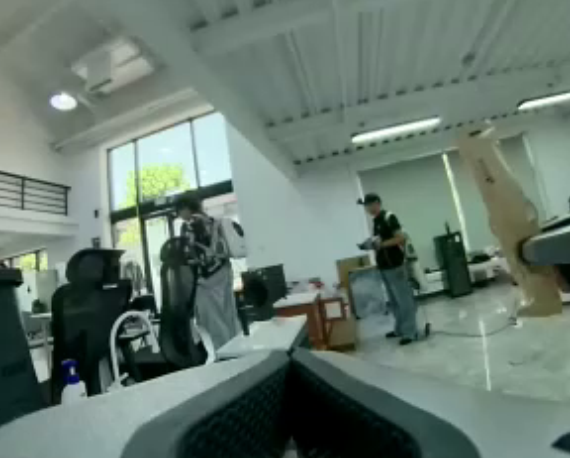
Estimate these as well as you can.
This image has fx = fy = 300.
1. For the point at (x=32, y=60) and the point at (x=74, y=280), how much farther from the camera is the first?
Roughly 2.99 m
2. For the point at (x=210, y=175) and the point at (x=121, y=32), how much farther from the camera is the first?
Roughly 1.79 m
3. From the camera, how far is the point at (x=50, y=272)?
Roughly 5.37 m
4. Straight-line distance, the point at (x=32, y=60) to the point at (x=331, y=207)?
Roughly 6.33 m
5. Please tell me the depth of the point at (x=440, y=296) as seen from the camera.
Roughly 5.05 m
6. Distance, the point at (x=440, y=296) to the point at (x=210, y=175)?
Roughly 4.99 m
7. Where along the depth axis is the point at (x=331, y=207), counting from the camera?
Roughly 5.33 m
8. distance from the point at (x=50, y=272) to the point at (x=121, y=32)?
Roughly 5.00 m
